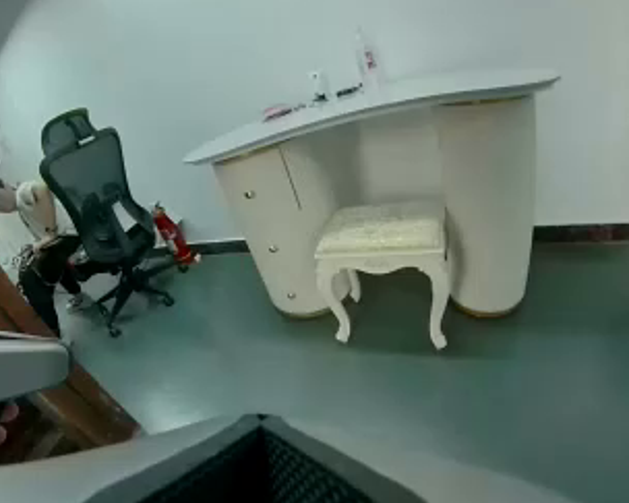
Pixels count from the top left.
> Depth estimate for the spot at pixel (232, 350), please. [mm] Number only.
1243
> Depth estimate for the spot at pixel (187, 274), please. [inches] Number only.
75.7
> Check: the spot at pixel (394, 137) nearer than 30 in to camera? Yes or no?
no
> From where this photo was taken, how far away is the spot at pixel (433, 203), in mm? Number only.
975
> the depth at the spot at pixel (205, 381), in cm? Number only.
112.3
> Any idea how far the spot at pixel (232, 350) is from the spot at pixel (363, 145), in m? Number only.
1.034
